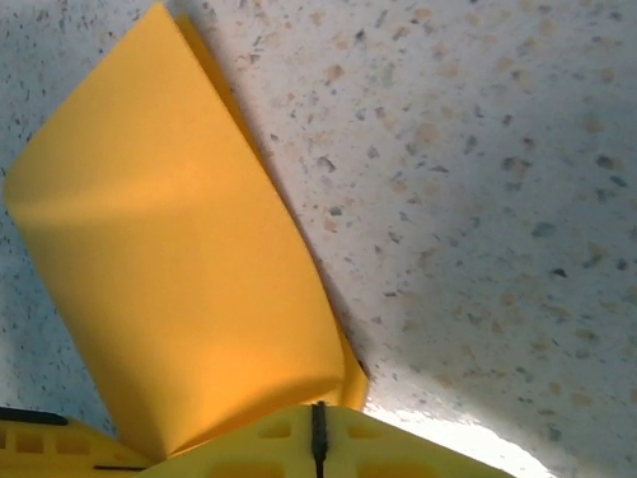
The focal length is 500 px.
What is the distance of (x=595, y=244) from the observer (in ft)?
0.28

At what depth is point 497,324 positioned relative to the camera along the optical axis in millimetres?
97

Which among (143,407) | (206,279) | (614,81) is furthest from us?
(143,407)

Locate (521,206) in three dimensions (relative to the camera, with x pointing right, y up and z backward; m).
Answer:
(0.037, 0.006, -0.092)

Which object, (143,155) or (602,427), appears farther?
(143,155)

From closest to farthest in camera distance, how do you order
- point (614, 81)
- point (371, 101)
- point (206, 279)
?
point (614, 81) < point (371, 101) < point (206, 279)

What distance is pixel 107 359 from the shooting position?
158 mm

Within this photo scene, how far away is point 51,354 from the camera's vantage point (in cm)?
17.8

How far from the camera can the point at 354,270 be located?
0.11 metres

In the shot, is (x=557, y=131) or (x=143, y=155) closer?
(x=557, y=131)

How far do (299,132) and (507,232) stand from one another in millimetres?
50

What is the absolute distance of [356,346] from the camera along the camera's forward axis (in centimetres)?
11.3

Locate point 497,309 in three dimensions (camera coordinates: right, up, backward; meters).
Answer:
(0.035, -0.014, -0.096)

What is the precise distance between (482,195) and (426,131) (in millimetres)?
17

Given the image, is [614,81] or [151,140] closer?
[614,81]

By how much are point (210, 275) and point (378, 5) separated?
0.07m

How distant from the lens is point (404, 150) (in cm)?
10.1

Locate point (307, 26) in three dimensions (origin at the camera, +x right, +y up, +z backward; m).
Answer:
(-0.003, 0.046, -0.109)

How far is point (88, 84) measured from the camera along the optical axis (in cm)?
14.4

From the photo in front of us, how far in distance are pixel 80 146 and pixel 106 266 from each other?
0.04 metres

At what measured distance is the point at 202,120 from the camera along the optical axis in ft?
0.41

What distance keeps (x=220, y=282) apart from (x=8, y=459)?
0.08 m
